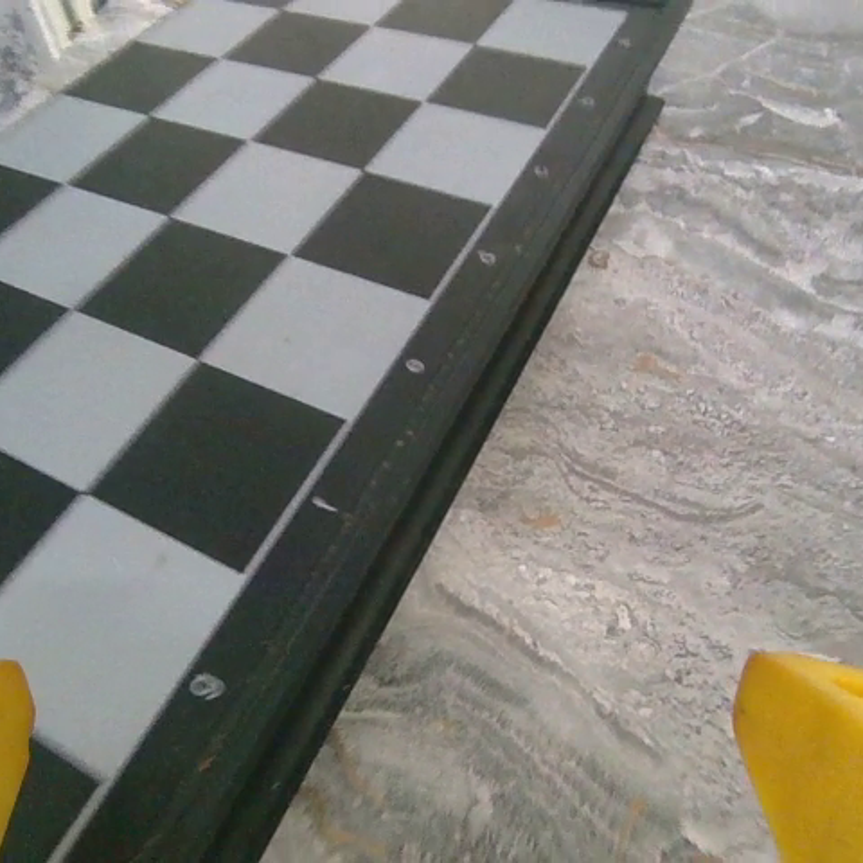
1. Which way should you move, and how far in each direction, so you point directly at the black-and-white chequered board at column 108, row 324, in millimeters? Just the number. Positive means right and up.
[-66, 21]
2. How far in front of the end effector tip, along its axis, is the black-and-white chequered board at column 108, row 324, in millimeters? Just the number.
97
